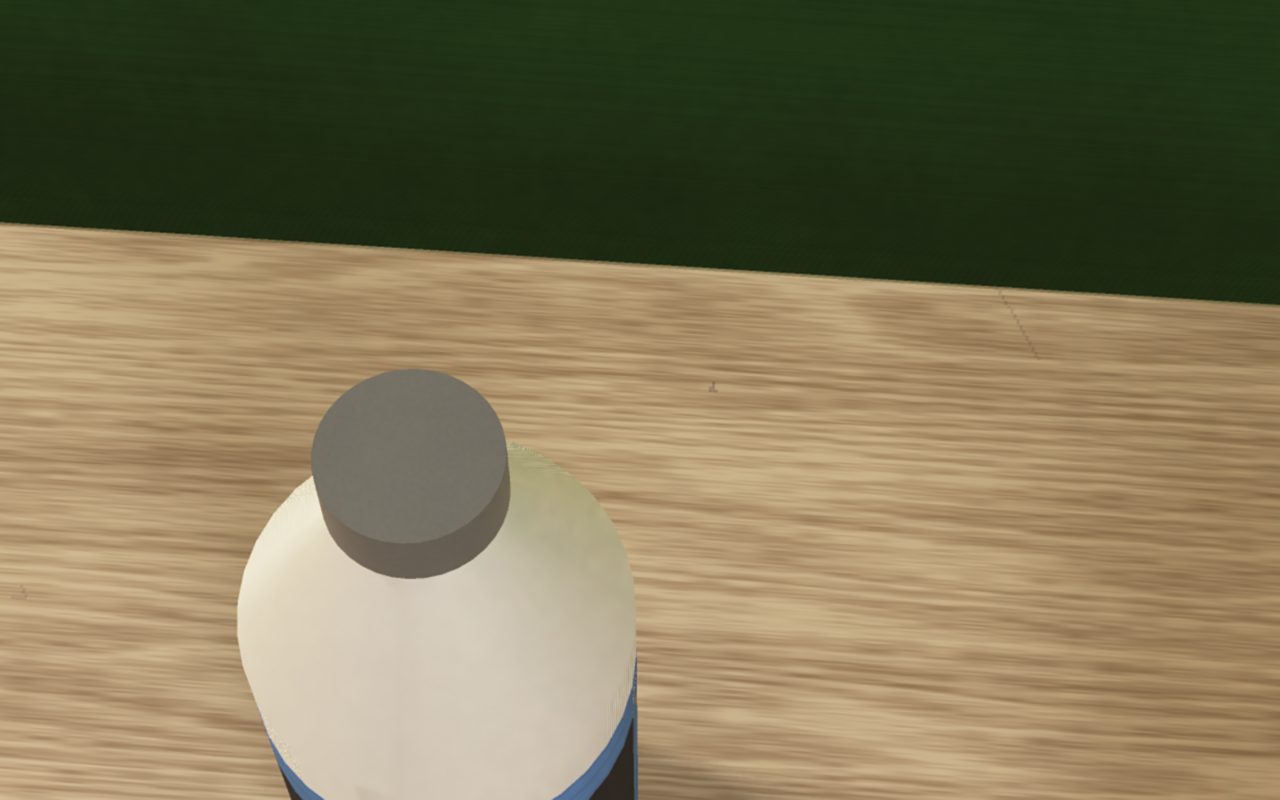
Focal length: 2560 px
<question>Where along the depth axis is the bottle @ (x=440, y=612), counting from the camera? Tell me briefly.</question>
<answer>Somewhere near 406 mm.</answer>
<question>What's the range from the camera to the spot at pixel (x=289, y=507)? Tell me briefly.</question>
<answer>Depth: 442 mm.</answer>
<question>What's the camera depth reading for the spot at pixel (x=428, y=466)? Tell me briefly.</question>
<answer>Depth: 390 mm.</answer>
<question>Relative to the camera, is the spot at pixel (x=1011, y=507) nearer than the spot at pixel (x=543, y=688)? (yes/no)</question>
<answer>no</answer>
<question>What's the distance to the spot at pixel (x=652, y=700) from the camera position? Tell me briefly.</question>
<answer>Depth: 577 mm.</answer>
<question>Tell me how far it is between the spot at pixel (x=954, y=720) and the bottle @ (x=440, y=612). Tell me briefly.</question>
<answer>About 200 mm apart.</answer>
<question>If I'm looking through this camera, how far away is the spot at pixel (x=954, y=720)? Tell me briefly.</question>
<answer>Estimated at 574 mm.</answer>
<question>What distance is the spot at pixel (x=1204, y=330) from the camera at? Tell me briefly.</question>
<answer>It's about 622 mm away.</answer>
